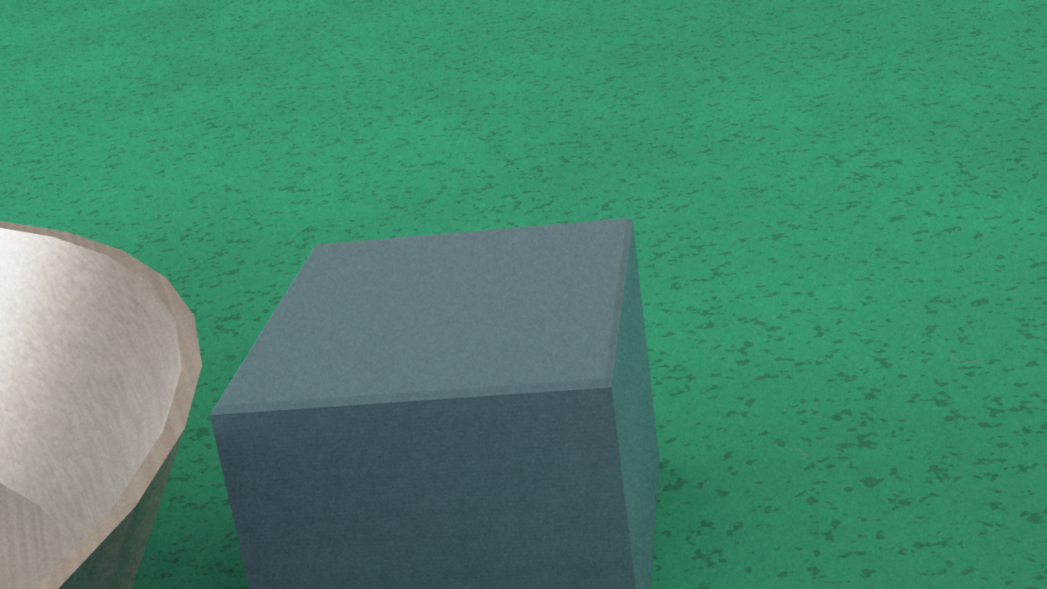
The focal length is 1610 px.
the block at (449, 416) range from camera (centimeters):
21.7
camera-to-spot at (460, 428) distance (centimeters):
21.8
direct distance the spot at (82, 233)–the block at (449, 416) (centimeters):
26.4
